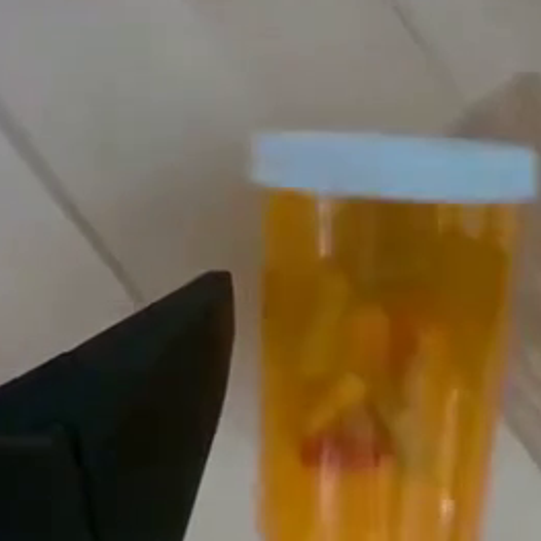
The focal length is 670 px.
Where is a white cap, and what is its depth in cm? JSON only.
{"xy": [395, 167], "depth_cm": 12.3}
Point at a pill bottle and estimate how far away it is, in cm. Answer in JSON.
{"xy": [389, 365], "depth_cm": 12.2}
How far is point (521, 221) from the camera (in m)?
0.13
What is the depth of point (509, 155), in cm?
13.2
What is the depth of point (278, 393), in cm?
12.8
